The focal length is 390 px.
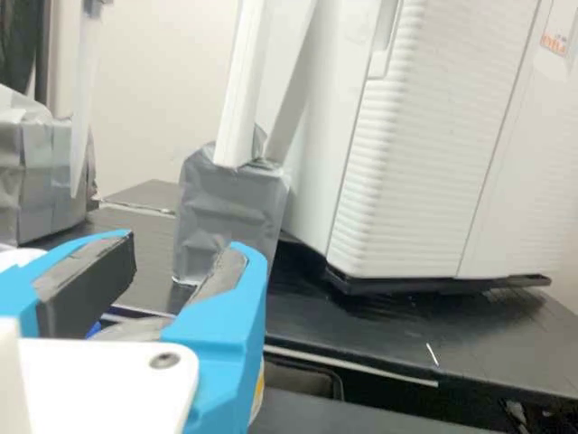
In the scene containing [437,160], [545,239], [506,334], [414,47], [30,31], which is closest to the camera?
[414,47]

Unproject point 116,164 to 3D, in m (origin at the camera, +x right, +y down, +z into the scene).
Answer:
(-0.361, -0.108, 0.810)

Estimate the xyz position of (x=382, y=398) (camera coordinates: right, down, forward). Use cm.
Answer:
(6.6, 13.4, 29.4)

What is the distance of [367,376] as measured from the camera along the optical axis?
11.50 inches

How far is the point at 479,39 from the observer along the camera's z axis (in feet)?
1.035

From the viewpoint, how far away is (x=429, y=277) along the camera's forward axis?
1.224 ft

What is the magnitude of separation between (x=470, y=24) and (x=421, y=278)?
218 mm

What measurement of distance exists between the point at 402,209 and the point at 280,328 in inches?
5.54

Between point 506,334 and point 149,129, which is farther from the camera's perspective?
point 149,129

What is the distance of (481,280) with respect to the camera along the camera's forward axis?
412 mm

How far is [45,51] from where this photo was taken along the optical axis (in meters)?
0.770

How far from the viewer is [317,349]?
0.296 metres

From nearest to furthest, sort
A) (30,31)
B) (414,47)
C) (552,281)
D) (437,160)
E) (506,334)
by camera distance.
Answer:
(414,47), (437,160), (506,334), (552,281), (30,31)

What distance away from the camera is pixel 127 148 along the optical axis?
0.800 metres

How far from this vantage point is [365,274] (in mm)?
334

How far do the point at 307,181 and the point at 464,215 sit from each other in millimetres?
150

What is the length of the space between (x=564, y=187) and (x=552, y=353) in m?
0.181

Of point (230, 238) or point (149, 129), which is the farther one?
point (149, 129)

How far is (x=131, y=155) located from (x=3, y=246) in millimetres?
449

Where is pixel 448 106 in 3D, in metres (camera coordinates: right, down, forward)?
(0.126, -0.089, 0.321)

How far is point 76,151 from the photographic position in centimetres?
40.8

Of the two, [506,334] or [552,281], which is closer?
[506,334]

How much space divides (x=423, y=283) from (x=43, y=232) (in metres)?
0.387
